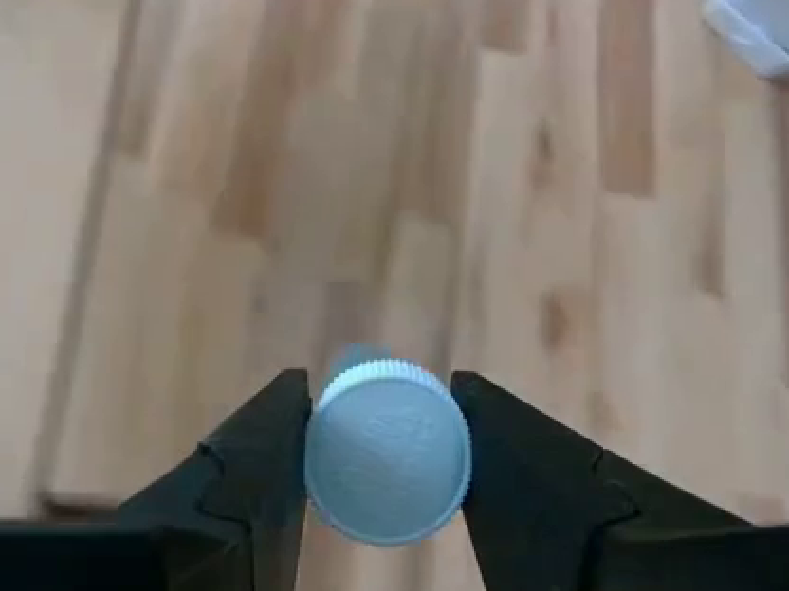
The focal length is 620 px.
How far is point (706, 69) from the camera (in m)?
0.46
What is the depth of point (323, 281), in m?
0.40
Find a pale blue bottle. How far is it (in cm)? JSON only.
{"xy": [385, 451], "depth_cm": 8.5}
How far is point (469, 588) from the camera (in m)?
0.36
